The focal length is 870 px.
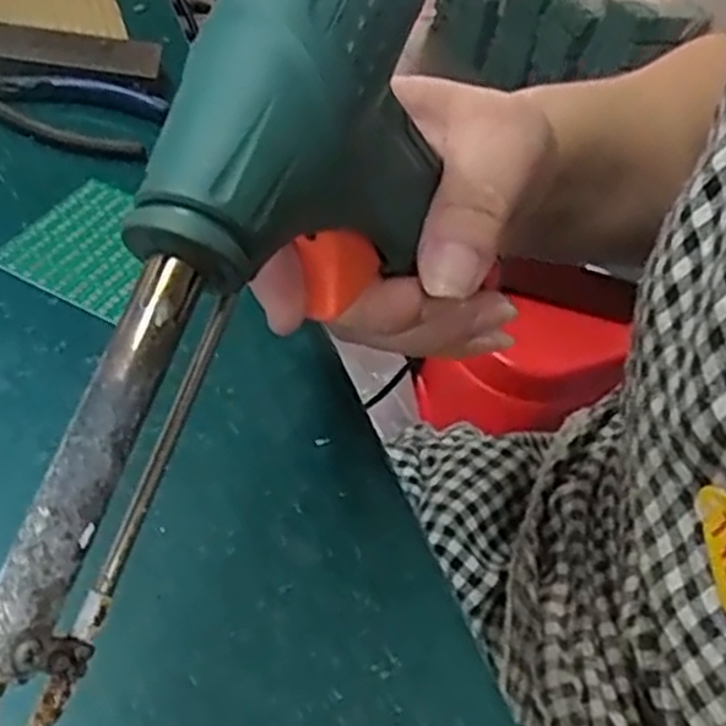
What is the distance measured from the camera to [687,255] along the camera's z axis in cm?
24.0

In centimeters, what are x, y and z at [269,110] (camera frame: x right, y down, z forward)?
(-1.9, -5.0, 17.0)

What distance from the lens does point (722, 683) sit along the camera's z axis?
0.219 metres

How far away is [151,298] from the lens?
166 millimetres

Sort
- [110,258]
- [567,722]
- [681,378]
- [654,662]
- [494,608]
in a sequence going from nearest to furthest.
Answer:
[681,378] → [654,662] → [567,722] → [110,258] → [494,608]

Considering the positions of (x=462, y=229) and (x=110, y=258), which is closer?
(x=462, y=229)

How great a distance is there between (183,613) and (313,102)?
0.462 feet

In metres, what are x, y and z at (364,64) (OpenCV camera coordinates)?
(0.000, -0.064, 0.184)

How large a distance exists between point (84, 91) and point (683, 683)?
0.342 m

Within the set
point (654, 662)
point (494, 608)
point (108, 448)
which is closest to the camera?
point (108, 448)

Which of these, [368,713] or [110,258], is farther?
[110,258]

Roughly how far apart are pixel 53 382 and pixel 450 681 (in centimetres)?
15.7

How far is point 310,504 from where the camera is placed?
272mm

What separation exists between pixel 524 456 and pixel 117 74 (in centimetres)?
26.8

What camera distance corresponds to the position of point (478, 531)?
399 mm

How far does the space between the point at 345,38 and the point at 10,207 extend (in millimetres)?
213

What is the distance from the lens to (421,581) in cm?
26.1

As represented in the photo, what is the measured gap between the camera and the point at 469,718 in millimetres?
235

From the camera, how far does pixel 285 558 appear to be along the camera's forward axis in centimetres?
25.6

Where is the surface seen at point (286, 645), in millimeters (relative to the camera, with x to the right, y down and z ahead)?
(-22, 77, 237)

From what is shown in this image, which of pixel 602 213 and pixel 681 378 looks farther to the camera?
pixel 602 213

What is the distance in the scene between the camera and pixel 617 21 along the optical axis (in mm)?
1904

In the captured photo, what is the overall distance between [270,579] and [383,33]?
15.1cm
